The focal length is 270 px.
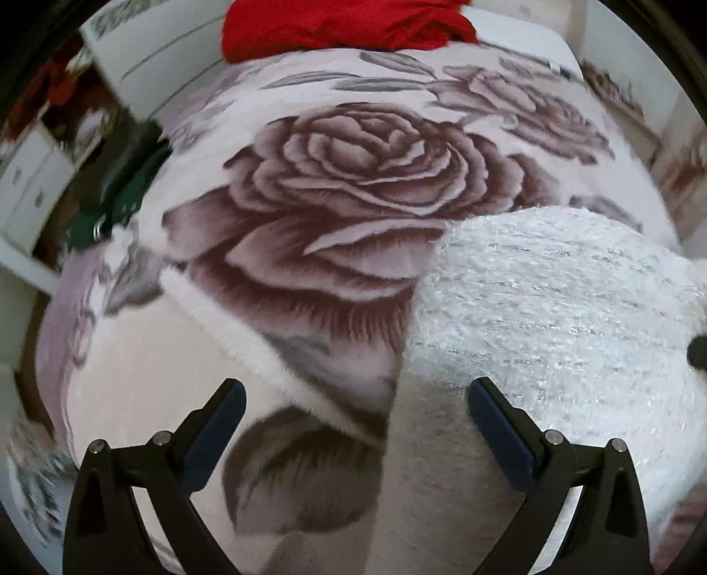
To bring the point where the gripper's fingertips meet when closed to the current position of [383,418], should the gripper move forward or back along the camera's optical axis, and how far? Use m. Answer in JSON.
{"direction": "forward", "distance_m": 0.068}

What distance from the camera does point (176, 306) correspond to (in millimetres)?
258

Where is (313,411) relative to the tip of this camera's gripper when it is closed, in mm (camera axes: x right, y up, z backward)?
(-34, -54, -73)

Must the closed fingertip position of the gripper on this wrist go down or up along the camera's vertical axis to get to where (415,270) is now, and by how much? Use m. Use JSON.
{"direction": "up", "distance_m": 0.062}

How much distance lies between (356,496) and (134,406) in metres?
0.257

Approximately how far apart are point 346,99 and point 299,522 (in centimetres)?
59.4

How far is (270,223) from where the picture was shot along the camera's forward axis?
285 mm

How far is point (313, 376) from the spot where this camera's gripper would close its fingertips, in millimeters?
95

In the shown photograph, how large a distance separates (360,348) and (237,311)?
0.126 m

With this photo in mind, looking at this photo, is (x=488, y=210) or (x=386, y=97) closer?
(x=488, y=210)

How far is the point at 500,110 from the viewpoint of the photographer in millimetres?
381

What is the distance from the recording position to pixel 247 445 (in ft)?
0.633

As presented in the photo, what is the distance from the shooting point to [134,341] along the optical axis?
247 mm

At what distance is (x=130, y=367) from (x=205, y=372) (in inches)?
5.09

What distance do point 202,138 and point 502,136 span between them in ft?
1.800

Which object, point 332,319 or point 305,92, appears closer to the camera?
point 332,319

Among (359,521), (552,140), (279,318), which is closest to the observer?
(359,521)

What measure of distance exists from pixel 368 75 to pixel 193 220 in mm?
477

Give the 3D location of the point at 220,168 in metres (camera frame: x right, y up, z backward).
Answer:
(-0.204, 0.200, -0.337)

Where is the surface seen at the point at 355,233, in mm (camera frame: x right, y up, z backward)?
(1, 68, -271)

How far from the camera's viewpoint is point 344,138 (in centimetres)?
33.8

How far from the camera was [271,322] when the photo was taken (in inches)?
9.42

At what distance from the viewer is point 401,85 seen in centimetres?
41.8

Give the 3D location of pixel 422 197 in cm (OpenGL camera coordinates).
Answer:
(7.7, 11.7, -28.6)

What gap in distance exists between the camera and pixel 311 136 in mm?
344

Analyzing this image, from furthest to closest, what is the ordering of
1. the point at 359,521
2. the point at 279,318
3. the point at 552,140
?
the point at 552,140
the point at 279,318
the point at 359,521

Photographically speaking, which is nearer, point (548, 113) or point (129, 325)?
point (129, 325)
